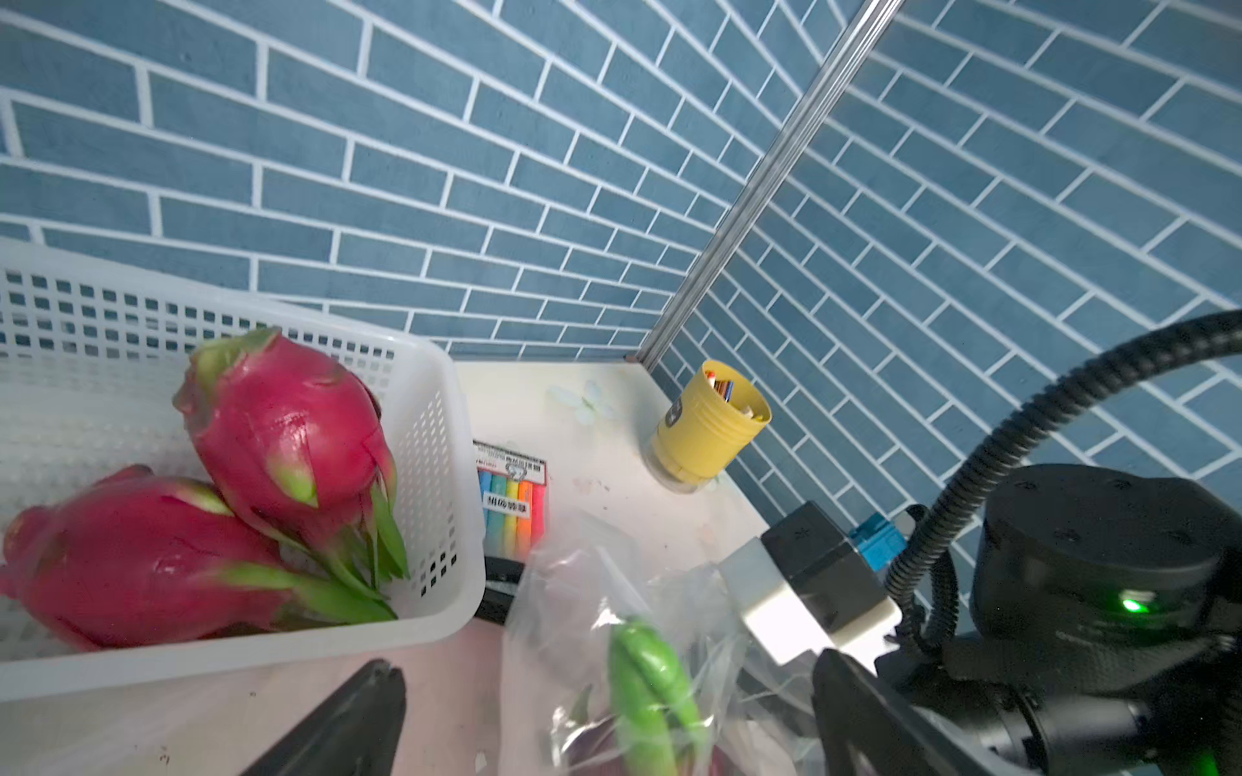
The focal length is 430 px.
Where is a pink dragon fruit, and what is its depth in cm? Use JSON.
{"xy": [282, 416], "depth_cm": 23.1}
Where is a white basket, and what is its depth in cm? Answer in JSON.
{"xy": [101, 324], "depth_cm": 30.7}
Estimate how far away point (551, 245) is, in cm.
56.7
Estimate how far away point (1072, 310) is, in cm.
47.0
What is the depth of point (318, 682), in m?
0.292
